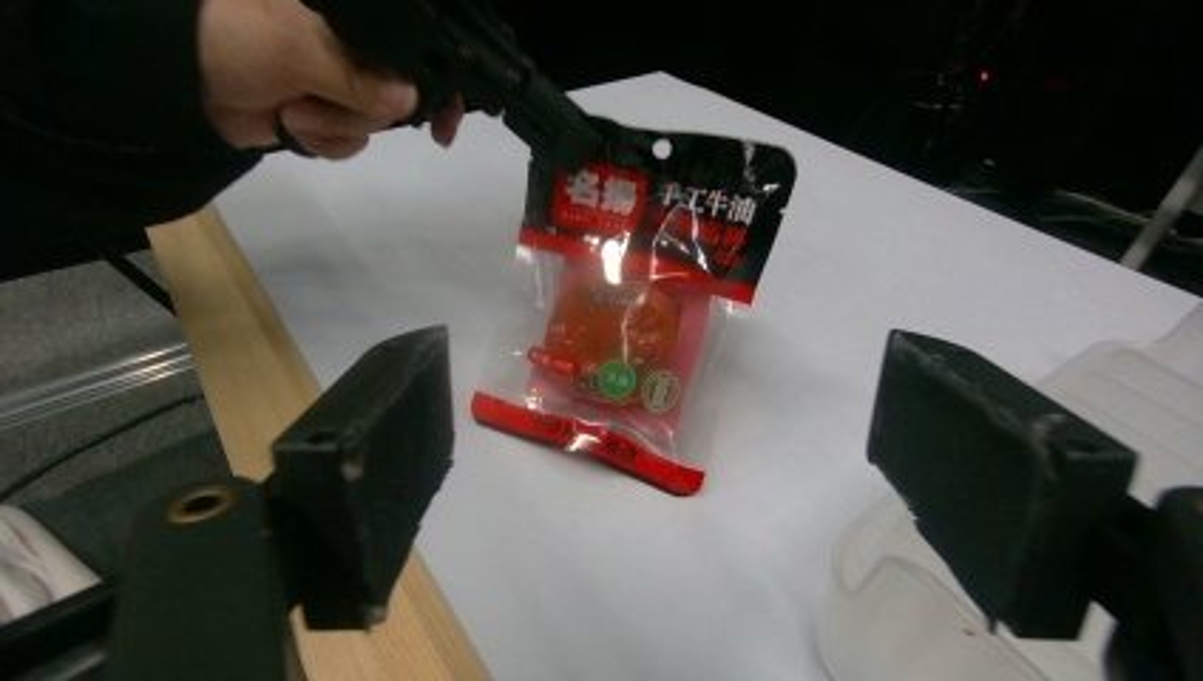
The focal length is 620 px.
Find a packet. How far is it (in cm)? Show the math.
Position in the image: (648, 228)
Edges: (518, 257), (730, 322)
Size in the image = √((730 - 518)² + (322 - 257)²) = 222 px
True size ≈ 10.7 cm
Distance = focal length · true size / size in the image = 620 · 10.7 / 222 = 29.9 cm
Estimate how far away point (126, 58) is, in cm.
24.4
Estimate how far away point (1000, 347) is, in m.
0.364
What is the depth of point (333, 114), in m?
0.271
